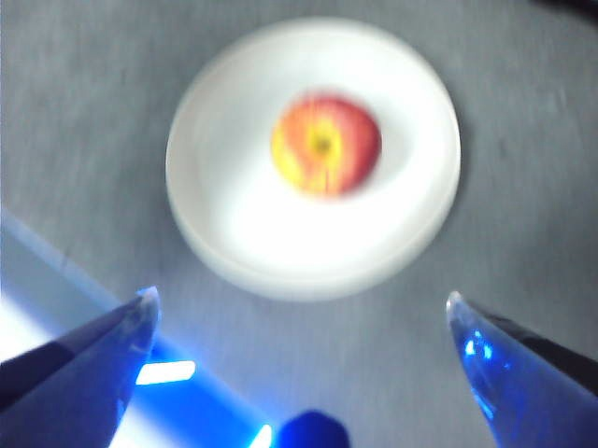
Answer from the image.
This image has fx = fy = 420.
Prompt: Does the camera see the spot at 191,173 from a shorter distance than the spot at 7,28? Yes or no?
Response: yes

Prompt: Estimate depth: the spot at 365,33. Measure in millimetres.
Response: Relative to the camera, the spot at 365,33 sits at a depth of 301 millimetres.

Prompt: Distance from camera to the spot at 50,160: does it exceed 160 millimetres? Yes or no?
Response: yes

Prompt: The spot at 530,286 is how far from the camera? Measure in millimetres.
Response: The distance between the camera and the spot at 530,286 comes out to 272 millimetres.

